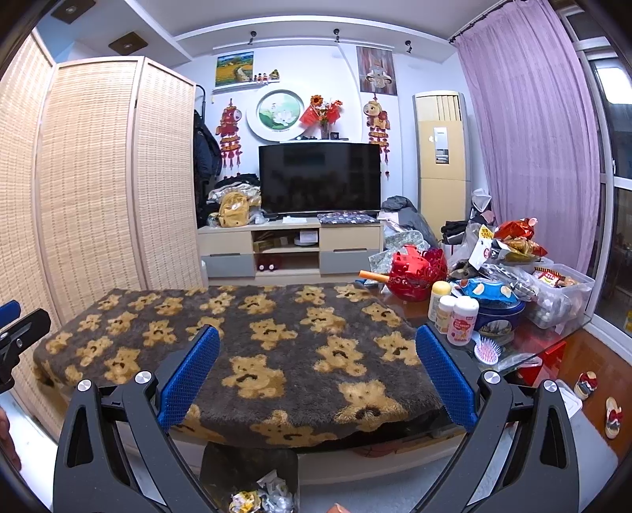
The depth of point x=407, y=175 is 218 cm.
Of point x=408, y=285 and point x=303, y=222, the one with the larger depth is point x=303, y=222.
The range from the camera to point x=225, y=76 is 183 cm.
Along the camera's viewing axis, point x=458, y=293 is 53 cm out.
The distance between the camera and point x=375, y=177 comes out to 206 cm.
Relative to the camera, point x=244, y=133 sits at a depth of 203 cm.
The distance separating point x=303, y=222 and point x=458, y=293 is roughly 145 cm.
